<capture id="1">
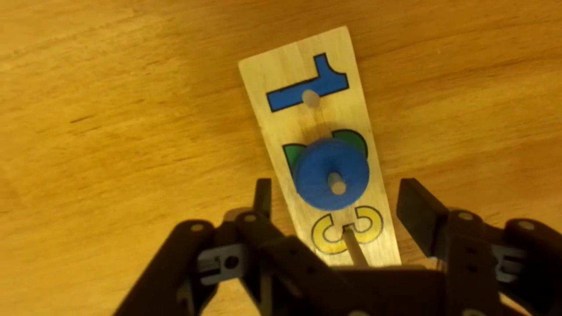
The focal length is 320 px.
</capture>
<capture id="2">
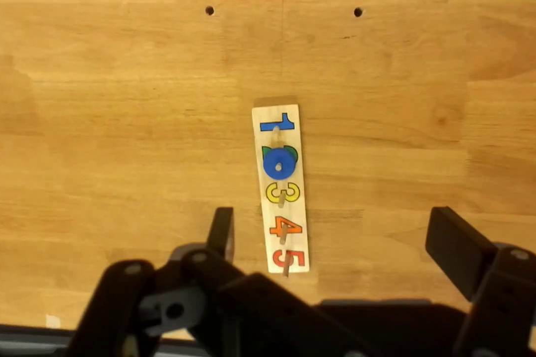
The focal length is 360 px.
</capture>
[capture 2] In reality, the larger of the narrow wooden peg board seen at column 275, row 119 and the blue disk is the narrow wooden peg board.
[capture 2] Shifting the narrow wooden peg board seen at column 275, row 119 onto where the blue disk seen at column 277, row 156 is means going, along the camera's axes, 0.1 in to the right, 1.7 in down and 0.2 in forward.
